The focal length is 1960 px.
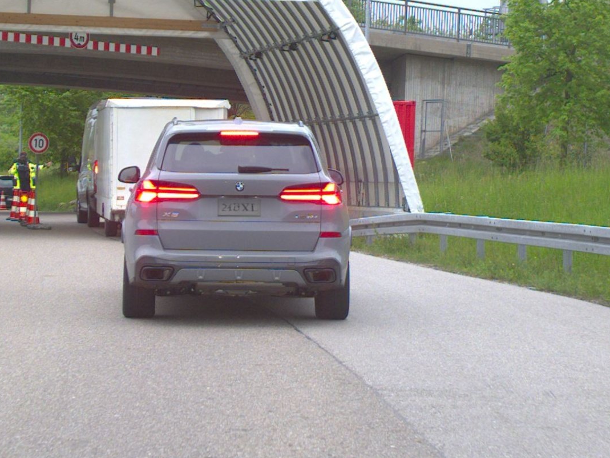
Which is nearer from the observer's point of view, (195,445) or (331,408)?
(195,445)

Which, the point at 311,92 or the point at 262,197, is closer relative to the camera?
the point at 262,197

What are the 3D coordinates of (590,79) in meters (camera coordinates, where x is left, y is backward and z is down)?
(-6.85, -46.92, -3.56)

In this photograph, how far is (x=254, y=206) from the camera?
1599 centimetres

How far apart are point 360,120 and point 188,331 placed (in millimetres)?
23477

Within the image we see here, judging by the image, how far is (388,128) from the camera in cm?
3819

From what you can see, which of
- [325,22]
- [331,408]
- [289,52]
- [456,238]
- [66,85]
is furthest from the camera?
[66,85]

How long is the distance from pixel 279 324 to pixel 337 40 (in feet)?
73.4

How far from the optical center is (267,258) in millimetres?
15995

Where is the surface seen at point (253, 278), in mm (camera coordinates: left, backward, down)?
(416, -15882, 399)

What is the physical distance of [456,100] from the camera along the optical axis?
218 feet

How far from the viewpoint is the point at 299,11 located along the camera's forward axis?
40.1 meters

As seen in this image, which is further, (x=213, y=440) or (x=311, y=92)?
(x=311, y=92)

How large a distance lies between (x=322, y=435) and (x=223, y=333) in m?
5.70

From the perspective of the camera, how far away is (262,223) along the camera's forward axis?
15955 millimetres

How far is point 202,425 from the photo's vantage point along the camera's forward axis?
10.8m

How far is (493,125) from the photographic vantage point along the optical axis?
67206mm

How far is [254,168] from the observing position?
16094mm

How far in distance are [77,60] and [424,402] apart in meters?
53.1

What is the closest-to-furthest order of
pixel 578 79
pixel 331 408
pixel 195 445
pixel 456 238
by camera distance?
pixel 195 445
pixel 331 408
pixel 456 238
pixel 578 79

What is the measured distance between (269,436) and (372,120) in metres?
28.9

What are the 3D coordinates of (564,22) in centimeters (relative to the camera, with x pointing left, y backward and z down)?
(-606, -4572, -478)

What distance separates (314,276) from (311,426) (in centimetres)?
523
